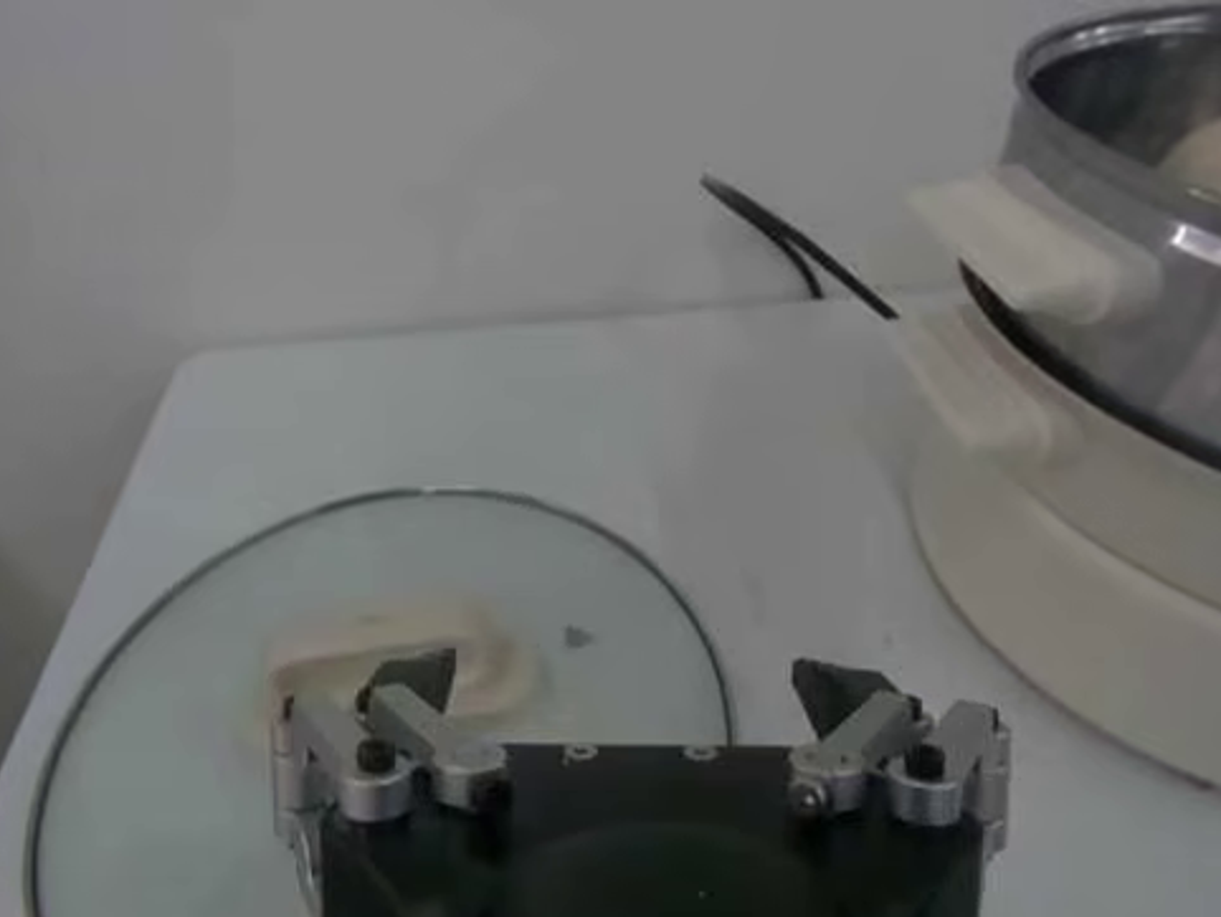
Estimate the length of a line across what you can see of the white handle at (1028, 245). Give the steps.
True size ≈ 7.8 cm
Endpoints: (939, 185), (1128, 312)
Apparent size = √((1128 - 939)² + (312 - 185)²) = 228 px
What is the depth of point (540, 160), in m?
0.524
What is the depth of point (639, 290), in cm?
59.1
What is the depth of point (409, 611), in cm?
31.2
